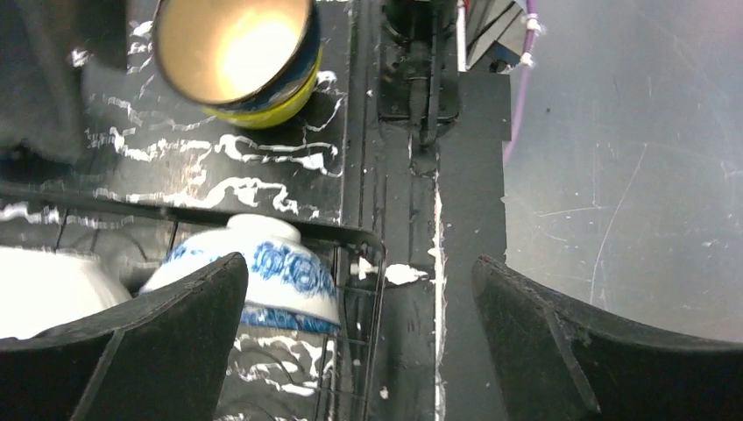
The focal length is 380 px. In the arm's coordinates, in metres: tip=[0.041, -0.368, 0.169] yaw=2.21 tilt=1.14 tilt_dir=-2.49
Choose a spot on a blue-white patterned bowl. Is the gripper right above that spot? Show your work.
Blue-white patterned bowl: at (293, 296)
Spot straight below the gripper: (366, 287)
Error right in the image ~ -0.035 m
Error up in the image ~ -0.012 m
Image right, in the arm's axes = (cos(yaw), sin(yaw)) = (cos(2.21), sin(2.21)) = (-0.597, 0.803)
Image up, in the arm's axes = (-sin(yaw), cos(yaw)) = (-0.803, -0.597)
Move = error right * image right + error up * image up = -0.035 * (-0.597, 0.803) + (-0.012) * (-0.803, -0.597) = (0.031, -0.021) m
Target = tip + move = (0.041, -0.368) + (0.031, -0.021) = (0.072, -0.389) m
Distance to move = sqrt(0.031**2 + (-0.021)**2) = 0.037 m
Lined up (within 0.02 m)? 0.037 >= 0.02, so no
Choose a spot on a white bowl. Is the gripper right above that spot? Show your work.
White bowl: at (58, 287)
Spot straight below the gripper: (366, 287)
Error right in the image ~ -0.167 m
Error up in the image ~ -0.007 m
Image right, in the arm's axes = (cos(yaw), sin(yaw)) = (cos(2.21), sin(2.21)) = (-0.597, 0.803)
Image up, in the arm's axes = (-sin(yaw), cos(yaw)) = (-0.803, -0.597)
Move = error right * image right + error up * image up = -0.167 * (-0.597, 0.803) + (-0.007) * (-0.803, -0.597) = (0.105, -0.130) m
Target = tip + move = (0.041, -0.368) + (0.105, -0.130) = (0.146, -0.498) m
Distance to move = sqrt(0.105**2 + (-0.130)**2) = 0.167 m
Lined up (within 0.02 m)? 0.167 >= 0.02, so no
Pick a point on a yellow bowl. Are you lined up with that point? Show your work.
Yellow bowl: at (269, 117)
Spot straight below the gripper: (366, 287)
Error right in the image ~ -0.072 m
Error up in the image ~ 0.122 m
Image right, in the arm's axes = (cos(yaw), sin(yaw)) = (cos(2.21), sin(2.21)) = (-0.597, 0.803)
Image up, in the arm's axes = (-sin(yaw), cos(yaw)) = (-0.803, -0.597)
Move = error right * image right + error up * image up = -0.072 * (-0.597, 0.803) + 0.122 * (-0.803, -0.597) = (-0.055, -0.131) m
Target = tip + move = (0.041, -0.368) + (-0.055, -0.131) = (-0.014, -0.499) m
Distance to move = sqrt((-0.055)**2 + (-0.131)**2) = 0.142 m
Lined up (within 0.02 m)? 0.142 >= 0.02, so no
